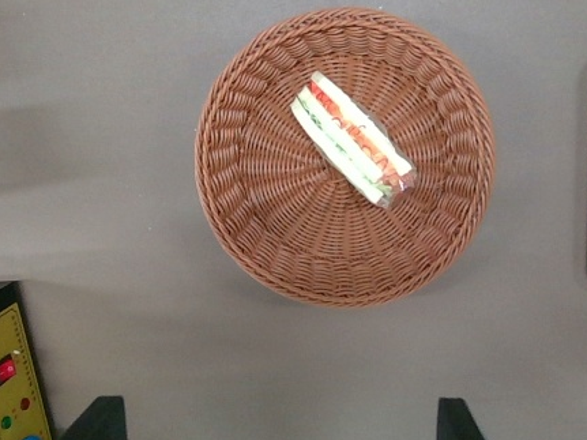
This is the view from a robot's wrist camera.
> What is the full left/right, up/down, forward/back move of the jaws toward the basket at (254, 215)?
Getting the fingertips onto the basket at (254, 215) requires moving 0.06 m to the left, 0.00 m up and 0.42 m forward.
